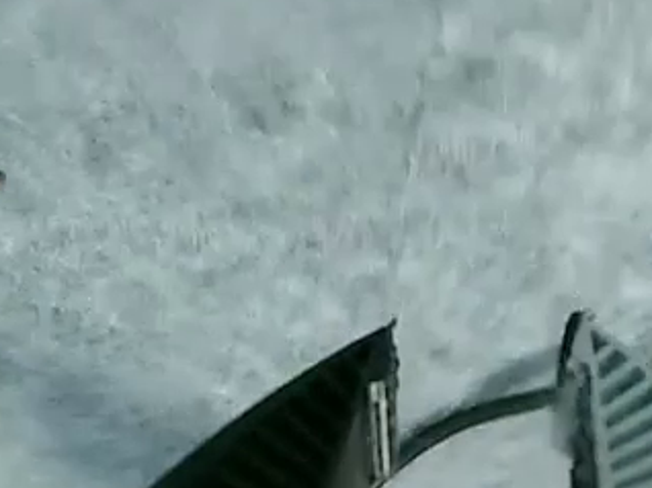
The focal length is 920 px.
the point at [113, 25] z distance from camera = 196 millimeters
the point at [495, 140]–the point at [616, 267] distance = 39 millimeters
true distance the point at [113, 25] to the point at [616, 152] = 107 millimeters
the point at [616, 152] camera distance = 188 millimeters
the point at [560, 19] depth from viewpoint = 180 millimeters
